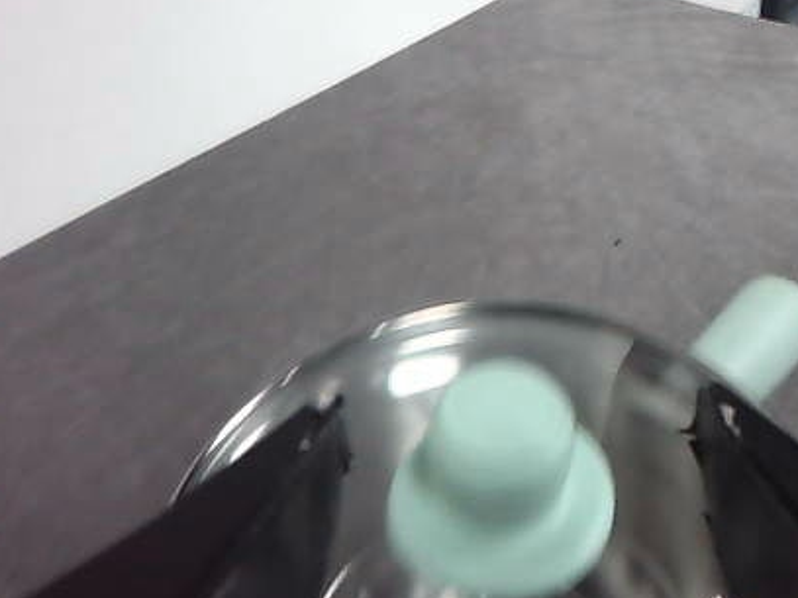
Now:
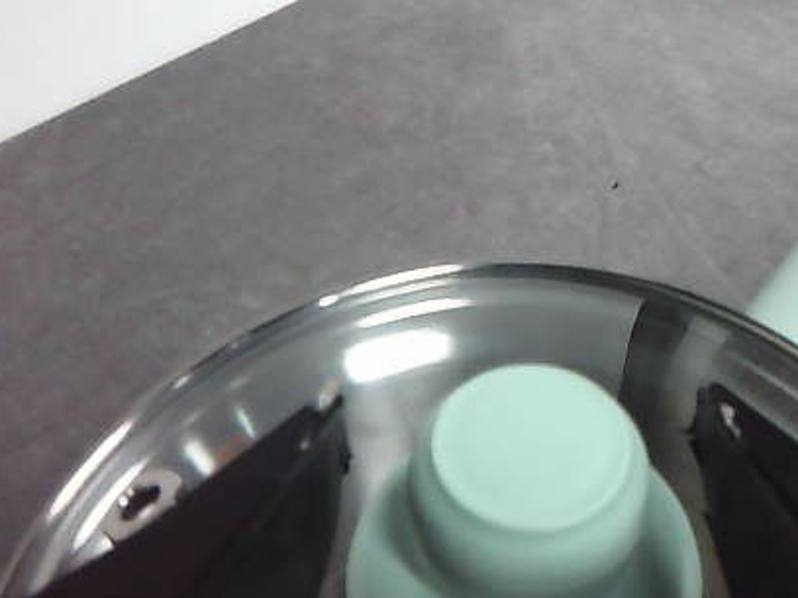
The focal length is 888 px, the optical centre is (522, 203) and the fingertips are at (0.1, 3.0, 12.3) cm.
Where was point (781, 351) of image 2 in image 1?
[704, 375]
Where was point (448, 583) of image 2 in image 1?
[449, 499]
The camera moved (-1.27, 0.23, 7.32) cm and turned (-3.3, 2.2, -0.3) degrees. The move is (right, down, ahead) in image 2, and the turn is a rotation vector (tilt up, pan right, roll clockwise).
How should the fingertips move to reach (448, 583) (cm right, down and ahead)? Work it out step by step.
In image 1: (449, 499)
Lens distortion: small
With the camera's turn undone = (449, 499) rotated by (3.3, -2.2, 0.3) degrees = (415, 444)
Shift in y = 444 - 583 = -139 px
Pixels from centre = 444 - 203 = 241 px
Depth = (focal length · move down - pixels from centre · move ahead) / shift = (888 · 0.23 - 241 · 7.32) / (-139) = (204.24 - 1764.12) / (-139) = -1559.88 / (-139) = 11.2 cm
Right of the camera = (x - centre x) · depth / focal length = (448 - 522) · 11.2 / 888 = -0.9 cm
Down from the camera = (y - centre y) · depth / focal length = (583 - 203) · 11.2 / 888 = 4.8 cm
Offset = (right, down, depth) - fingertips = (-0.9, 4.8, 11.2) - (0.1, 3.0, 12.3) = (-1.0, 1.8, -1.1) cm
Between the fingers? maybe
